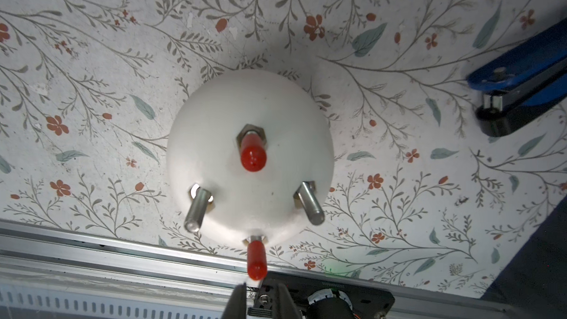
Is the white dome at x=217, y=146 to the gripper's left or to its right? Left
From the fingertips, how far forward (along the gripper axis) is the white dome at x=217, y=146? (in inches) 1.5 inches
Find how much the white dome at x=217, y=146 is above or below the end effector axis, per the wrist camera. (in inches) 2.0 inches up
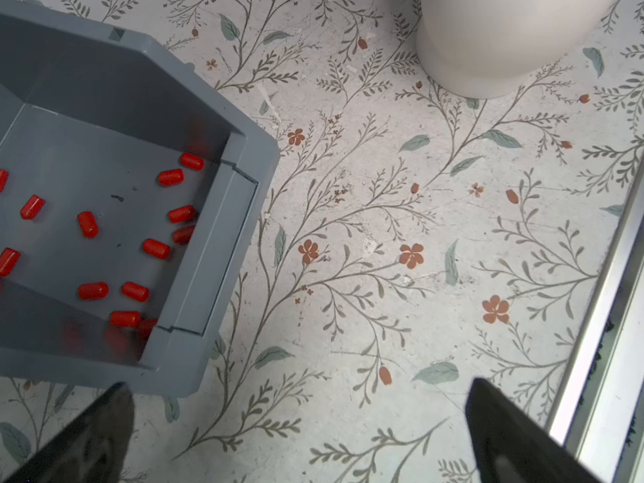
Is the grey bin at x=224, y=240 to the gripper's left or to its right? Left
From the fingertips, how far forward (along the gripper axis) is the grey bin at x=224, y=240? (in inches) 4.2 inches
